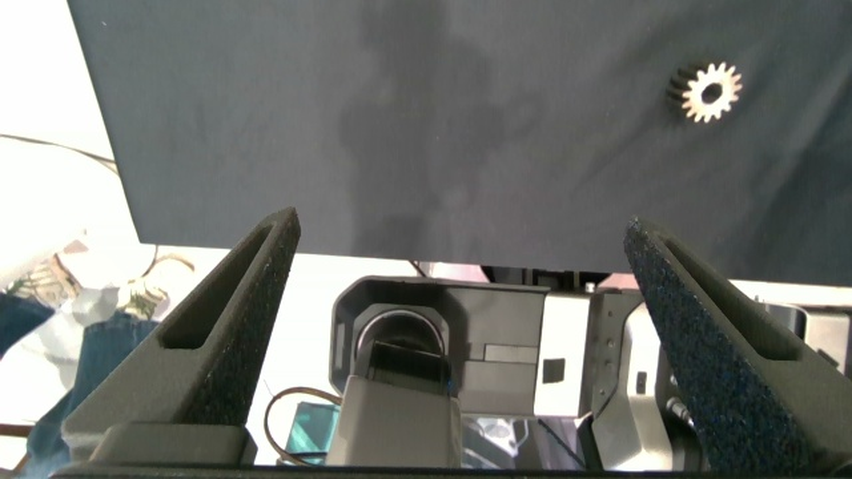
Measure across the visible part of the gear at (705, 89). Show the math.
Actual size ≈ 4.0 cm
Opposite edges: (701, 65), (710, 119)
Apparent size = √((710 − 701)² + (119 − 65)²) = 55 px
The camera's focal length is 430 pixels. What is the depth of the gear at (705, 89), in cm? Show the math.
Depth = focal length × actual size ÷ apparent size = 430 × 4.0 ÷ 55 = 31.3 cm
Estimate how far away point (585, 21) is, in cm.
31.2
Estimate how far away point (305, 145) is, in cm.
35.5
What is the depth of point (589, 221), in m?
0.39
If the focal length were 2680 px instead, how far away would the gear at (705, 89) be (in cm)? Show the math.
Depth = focal length × actual size ÷ apparent size = 2680 × 4.0 ÷ 55 = 194.9 cm
